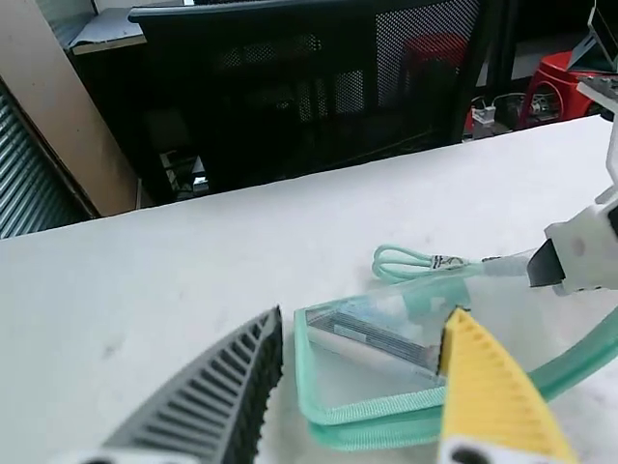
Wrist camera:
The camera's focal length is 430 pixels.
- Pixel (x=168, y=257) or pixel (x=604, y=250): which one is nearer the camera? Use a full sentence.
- When pixel (x=168, y=257) and pixel (x=604, y=250) are compared by distance to the camera, the closer is pixel (x=604, y=250).
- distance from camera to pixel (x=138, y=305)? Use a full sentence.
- Measured from the camera, pixel (x=138, y=305) is 38.8 cm away.
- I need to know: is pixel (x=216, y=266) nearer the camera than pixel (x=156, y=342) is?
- no
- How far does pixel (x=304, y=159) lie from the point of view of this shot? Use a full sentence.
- Looking through the camera, pixel (x=304, y=159) is about 67.3 cm away.
